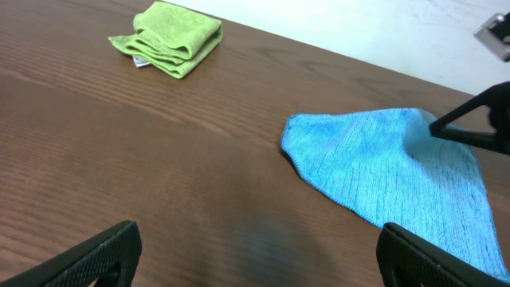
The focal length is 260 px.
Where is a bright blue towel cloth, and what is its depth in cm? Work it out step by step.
Pixel: (401, 174)
Edge pixels: (288, 120), (489, 207)
Span in pixels = sqrt((489 - 288)^2 + (207 - 120)^2) = 219 px
Actual span ≈ 28.9 cm
Distance = focal length * actual span / span in pixels = 260 * 28.9 / 219 = 34.3 cm
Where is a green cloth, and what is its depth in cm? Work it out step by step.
Pixel: (178, 36)
Edge pixels: (134, 19), (208, 54)
Span in pixels = sqrt((208 - 134)^2 + (54 - 19)^2) = 82 px
Actual span ≈ 12.5 cm
Distance = focal length * actual span / span in pixels = 260 * 12.5 / 82 = 39.6 cm
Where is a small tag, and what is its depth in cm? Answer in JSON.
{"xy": [140, 62], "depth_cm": 36.5}
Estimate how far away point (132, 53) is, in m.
0.36
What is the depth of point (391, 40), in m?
0.56
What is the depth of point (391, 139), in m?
0.37
